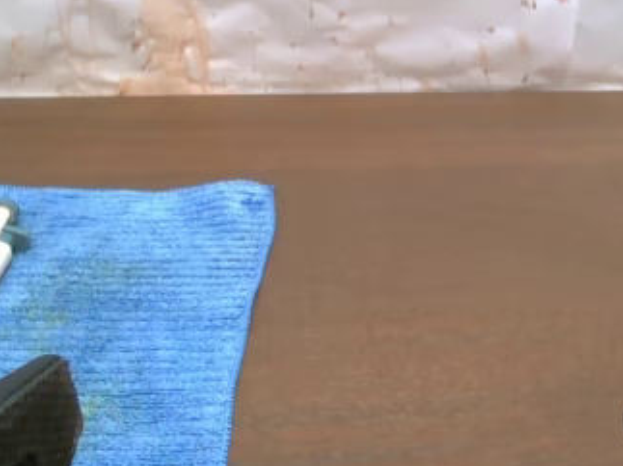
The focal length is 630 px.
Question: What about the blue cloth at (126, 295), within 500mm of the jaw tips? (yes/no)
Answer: Yes

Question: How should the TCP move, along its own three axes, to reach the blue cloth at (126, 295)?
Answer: Left by 135mm / down by 154mm / forward by 209mm

